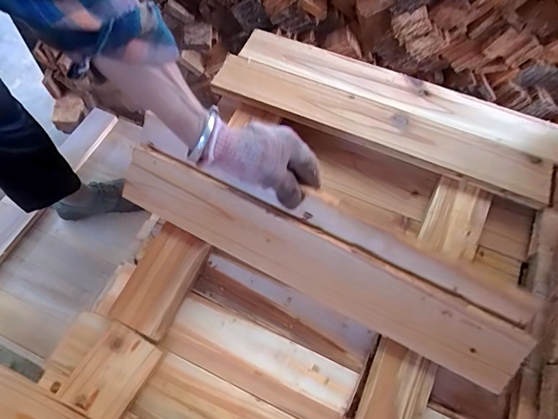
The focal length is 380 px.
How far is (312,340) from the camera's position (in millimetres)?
464

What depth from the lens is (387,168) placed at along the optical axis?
570 mm

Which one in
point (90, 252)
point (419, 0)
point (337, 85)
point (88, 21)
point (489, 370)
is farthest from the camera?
point (90, 252)

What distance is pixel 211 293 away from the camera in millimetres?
479

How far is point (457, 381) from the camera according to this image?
44.7 cm

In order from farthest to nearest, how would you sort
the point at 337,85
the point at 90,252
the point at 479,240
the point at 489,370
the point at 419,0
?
the point at 90,252 → the point at 419,0 → the point at 337,85 → the point at 479,240 → the point at 489,370

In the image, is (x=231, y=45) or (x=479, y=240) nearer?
(x=479, y=240)

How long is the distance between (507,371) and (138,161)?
1.570ft

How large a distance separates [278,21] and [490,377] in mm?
781

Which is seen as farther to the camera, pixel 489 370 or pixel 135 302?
pixel 135 302

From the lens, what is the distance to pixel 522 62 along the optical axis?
91.7 centimetres

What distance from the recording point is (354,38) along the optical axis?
2.941 ft

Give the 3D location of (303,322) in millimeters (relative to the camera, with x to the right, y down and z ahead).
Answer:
(30, 137, 470)

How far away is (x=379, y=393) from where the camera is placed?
42.3 centimetres

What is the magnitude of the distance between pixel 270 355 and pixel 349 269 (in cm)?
13.8

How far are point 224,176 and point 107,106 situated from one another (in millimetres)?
790

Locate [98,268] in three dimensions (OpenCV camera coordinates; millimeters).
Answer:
(-401, 130, 841)

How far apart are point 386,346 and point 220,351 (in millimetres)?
189

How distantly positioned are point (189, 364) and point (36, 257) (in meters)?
0.61

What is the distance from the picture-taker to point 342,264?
1.432ft

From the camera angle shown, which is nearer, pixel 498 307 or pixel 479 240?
pixel 498 307

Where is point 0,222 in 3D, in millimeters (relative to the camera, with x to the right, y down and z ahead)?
(-660, 30, 887)

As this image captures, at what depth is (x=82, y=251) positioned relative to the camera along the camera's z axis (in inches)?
33.70
